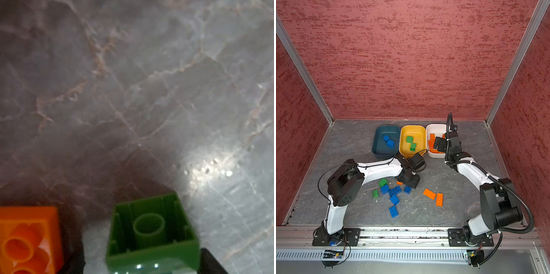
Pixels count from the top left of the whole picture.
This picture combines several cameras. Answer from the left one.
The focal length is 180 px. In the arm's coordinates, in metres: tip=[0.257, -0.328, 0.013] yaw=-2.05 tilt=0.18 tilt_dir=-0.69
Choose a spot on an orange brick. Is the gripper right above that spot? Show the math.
Orange brick: at (17, 252)
Going straight down, the gripper lands at: (138, 254)
Error right in the image: about -0.054 m
Error up in the image: about 0.015 m
Image right, in the arm's axes = (cos(yaw), sin(yaw)) = (cos(-2.05), sin(-2.05)) = (-0.461, -0.887)
Image up, in the arm's axes = (-sin(yaw), cos(yaw)) = (0.887, -0.461)
Move = error right * image right + error up * image up = -0.054 * (-0.461, -0.887) + 0.015 * (0.887, -0.461) = (0.038, 0.041) m
New position = tip + move = (0.257, -0.328) + (0.038, 0.041) = (0.295, -0.287) m
Length of the move = sqrt(0.038^2 + 0.041^2) = 0.056 m
Lined up (within 0.02 m)? 0.056 >= 0.02, so no
